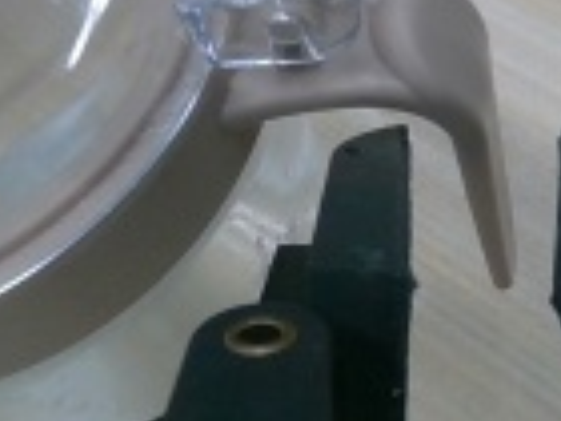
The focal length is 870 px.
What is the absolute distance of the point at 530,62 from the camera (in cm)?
18.7

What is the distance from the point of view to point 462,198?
0.177 meters

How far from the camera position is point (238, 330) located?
0.073 m

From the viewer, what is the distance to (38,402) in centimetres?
17.9

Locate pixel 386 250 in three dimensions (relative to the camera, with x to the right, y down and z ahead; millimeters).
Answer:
(10, 4, 79)

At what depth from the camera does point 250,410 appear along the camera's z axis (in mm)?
64

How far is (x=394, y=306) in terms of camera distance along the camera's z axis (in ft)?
0.247

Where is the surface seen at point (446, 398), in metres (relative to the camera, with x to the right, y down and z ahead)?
(0.031, 0.035, 0.161)

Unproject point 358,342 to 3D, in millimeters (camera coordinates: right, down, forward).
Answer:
(7, 11, 76)

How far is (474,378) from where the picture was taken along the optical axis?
0.161m

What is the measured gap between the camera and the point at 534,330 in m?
0.162

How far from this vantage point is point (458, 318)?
0.166 meters
